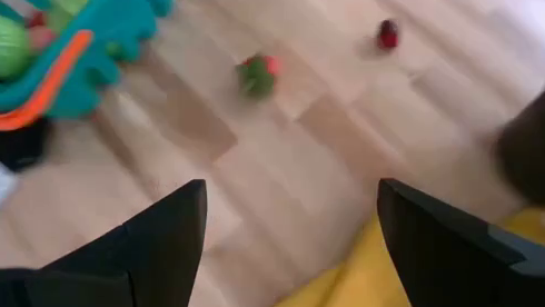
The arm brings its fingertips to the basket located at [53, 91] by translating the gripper 142 mm left, 0 mm up and 123 mm forward.
